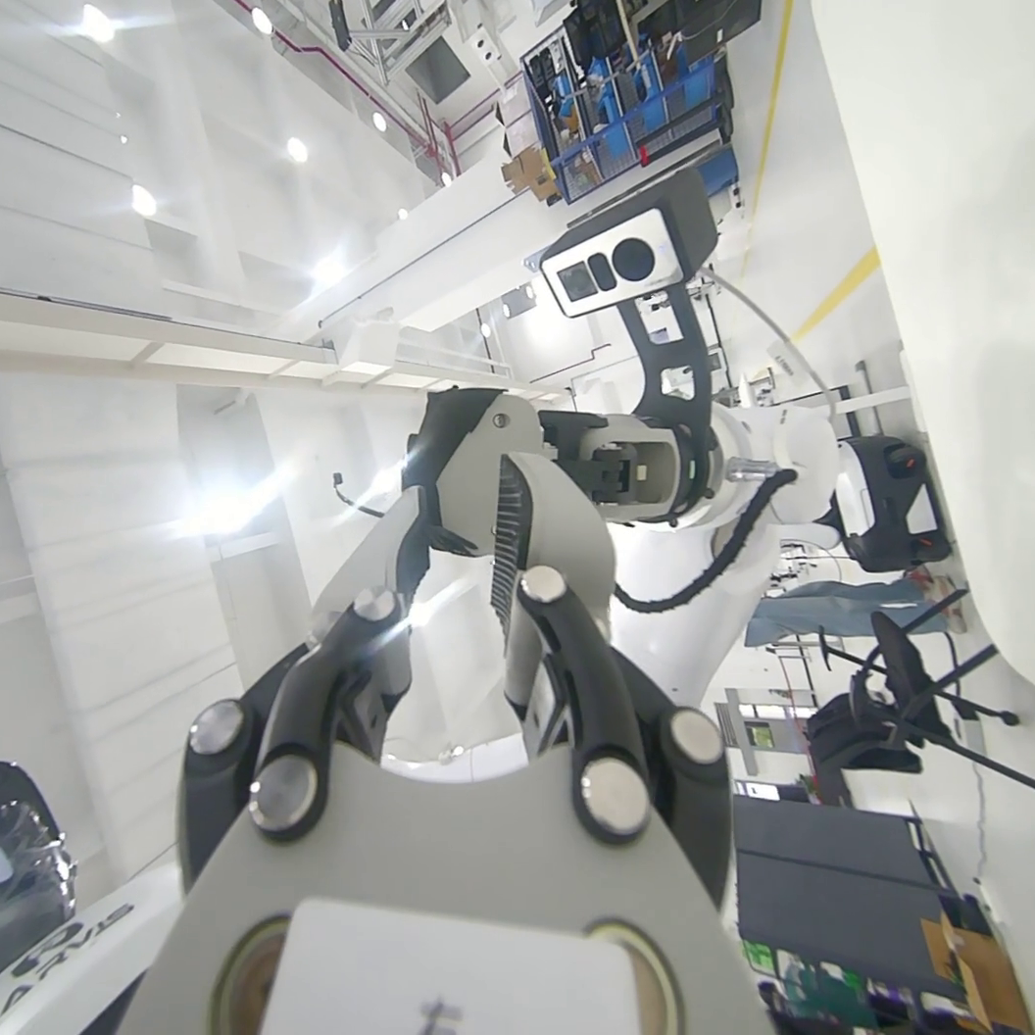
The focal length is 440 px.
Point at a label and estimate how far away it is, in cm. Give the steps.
Position in the image: (426, 980)
Endpoints: (279, 967), (635, 967)
Size in pixels = 635 - 279 = 356 px
Physical size: about 3.7 cm
Depth = focal length * physical size / size in pixels = 440 * 3.7 / 356 = 4.6 cm
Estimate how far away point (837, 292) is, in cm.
257.1
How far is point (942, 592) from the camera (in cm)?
227.8
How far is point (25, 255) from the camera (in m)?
3.09
